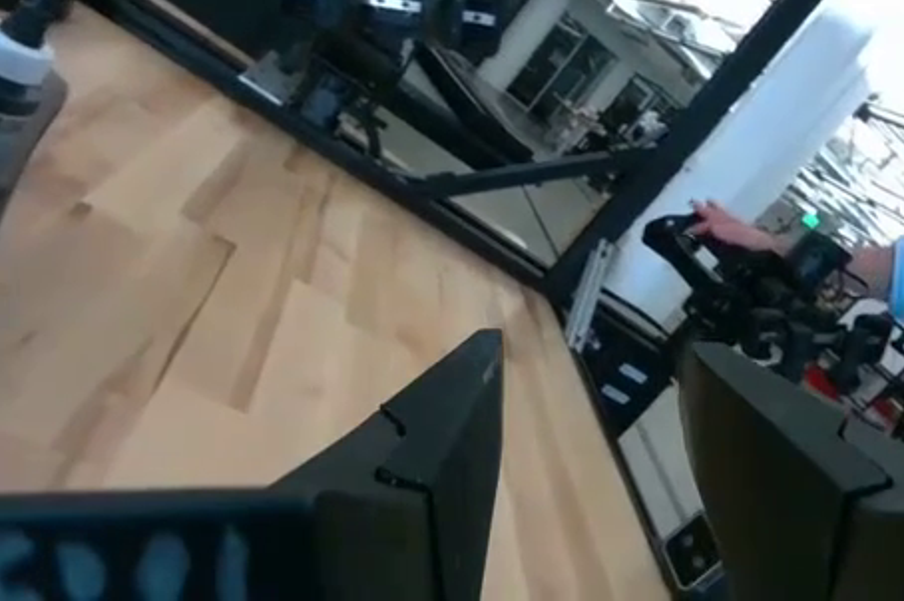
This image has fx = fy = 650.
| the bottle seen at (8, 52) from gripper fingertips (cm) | 25.2 |
